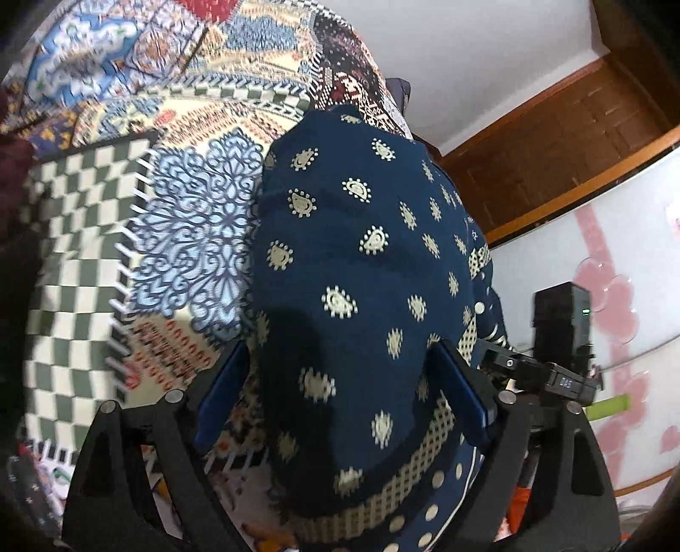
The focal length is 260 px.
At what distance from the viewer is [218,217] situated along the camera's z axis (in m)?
0.129

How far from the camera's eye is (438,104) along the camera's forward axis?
4.586ft

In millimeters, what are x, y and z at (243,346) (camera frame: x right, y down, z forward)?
(-40, 30, 100)

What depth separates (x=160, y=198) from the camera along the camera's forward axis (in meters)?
0.116

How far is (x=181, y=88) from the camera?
183 millimetres

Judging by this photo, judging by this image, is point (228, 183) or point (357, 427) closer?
point (357, 427)

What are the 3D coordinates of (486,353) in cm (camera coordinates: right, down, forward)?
(10.3, 5.6, 15.9)

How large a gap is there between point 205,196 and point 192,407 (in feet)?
0.363

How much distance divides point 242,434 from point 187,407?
5.2 centimetres

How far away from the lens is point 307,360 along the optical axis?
0.259ft

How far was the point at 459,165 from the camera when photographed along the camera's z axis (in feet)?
5.808

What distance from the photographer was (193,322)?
11.0 centimetres

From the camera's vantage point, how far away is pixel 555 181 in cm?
117.7

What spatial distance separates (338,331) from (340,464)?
46 millimetres

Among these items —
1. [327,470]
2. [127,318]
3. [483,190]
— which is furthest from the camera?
[483,190]

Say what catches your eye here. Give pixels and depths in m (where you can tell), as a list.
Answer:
- patchwork bedspread (85, 237)
- wooden door (565, 144)
- navy blue garment (361, 263): 0.094 m

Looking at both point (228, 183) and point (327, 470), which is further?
point (228, 183)

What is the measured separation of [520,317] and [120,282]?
1279 mm
